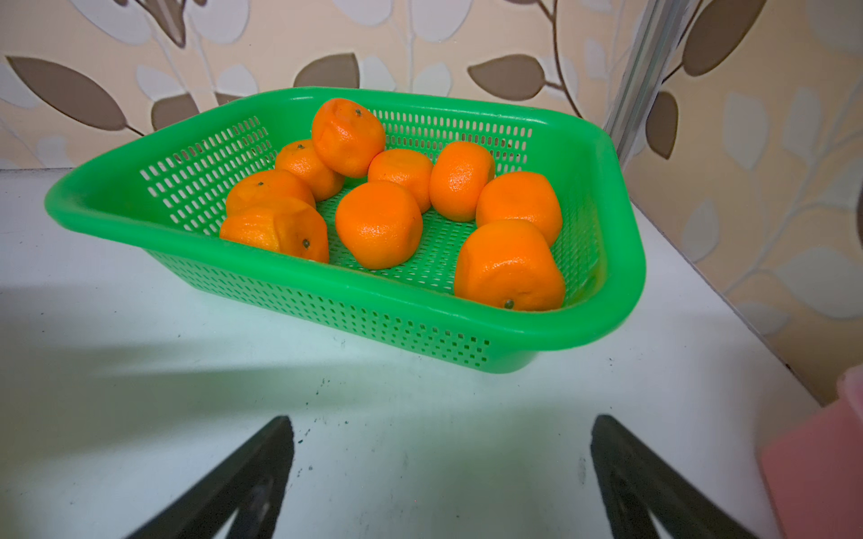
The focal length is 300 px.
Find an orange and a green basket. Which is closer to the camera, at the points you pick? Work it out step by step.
Orange: pixel (508, 274), depth ≈ 18.5 cm
Green basket: pixel (145, 197), depth ≈ 24.6 cm
Compare the depths: 18.5 < 24.6
Closer to the camera: orange
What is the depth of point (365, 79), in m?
0.42
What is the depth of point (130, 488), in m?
0.17
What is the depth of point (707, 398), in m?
0.20
